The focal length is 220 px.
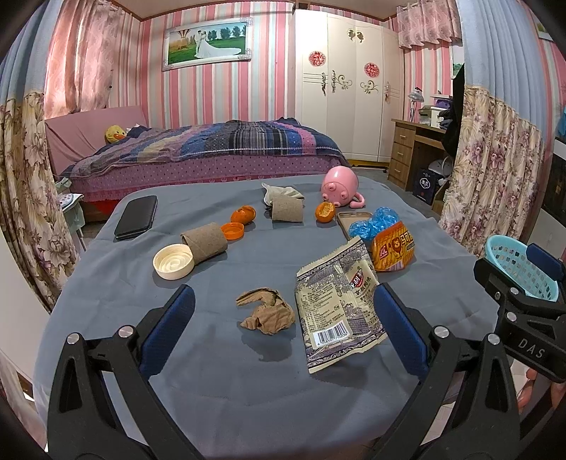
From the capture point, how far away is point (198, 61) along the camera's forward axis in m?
2.313

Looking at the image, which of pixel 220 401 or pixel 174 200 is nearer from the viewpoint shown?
pixel 220 401

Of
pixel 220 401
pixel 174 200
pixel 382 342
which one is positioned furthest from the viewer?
pixel 174 200

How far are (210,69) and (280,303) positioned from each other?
3.377 meters

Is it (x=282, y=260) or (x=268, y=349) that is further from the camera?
(x=282, y=260)

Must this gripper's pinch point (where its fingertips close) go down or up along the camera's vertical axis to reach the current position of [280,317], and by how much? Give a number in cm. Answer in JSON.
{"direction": "down", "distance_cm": 4.9}

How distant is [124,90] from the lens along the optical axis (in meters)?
2.008

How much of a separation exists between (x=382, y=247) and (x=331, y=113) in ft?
8.657

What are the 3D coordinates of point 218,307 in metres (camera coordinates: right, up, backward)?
(-0.073, -0.093, -0.226)

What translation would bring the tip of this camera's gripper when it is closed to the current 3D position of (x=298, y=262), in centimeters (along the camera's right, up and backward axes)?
(2.2, -1.7, -16.8)

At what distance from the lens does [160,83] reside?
237.7 centimetres

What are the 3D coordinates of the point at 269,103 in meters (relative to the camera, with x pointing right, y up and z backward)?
(-0.190, 1.763, -2.833)

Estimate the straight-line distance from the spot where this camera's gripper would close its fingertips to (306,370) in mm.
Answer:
103

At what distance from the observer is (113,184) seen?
1.158 metres

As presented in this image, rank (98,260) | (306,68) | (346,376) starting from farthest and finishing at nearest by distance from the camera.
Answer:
(306,68) > (98,260) > (346,376)

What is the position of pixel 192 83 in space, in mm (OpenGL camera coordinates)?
(-1316, 2056, -2493)

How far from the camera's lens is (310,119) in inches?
96.47

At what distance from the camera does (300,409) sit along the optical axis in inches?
5.13

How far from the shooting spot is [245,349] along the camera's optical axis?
0.182m

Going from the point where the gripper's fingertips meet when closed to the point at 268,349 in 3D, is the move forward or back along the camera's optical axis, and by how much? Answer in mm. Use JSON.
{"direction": "forward", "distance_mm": 53}

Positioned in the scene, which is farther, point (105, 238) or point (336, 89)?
point (336, 89)

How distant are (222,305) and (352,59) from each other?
9.964ft

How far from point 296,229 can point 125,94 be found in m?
3.372

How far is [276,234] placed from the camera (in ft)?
1.189

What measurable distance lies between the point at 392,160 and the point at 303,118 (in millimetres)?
1184

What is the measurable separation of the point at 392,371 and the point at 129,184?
158.2cm

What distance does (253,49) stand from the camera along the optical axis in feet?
7.754
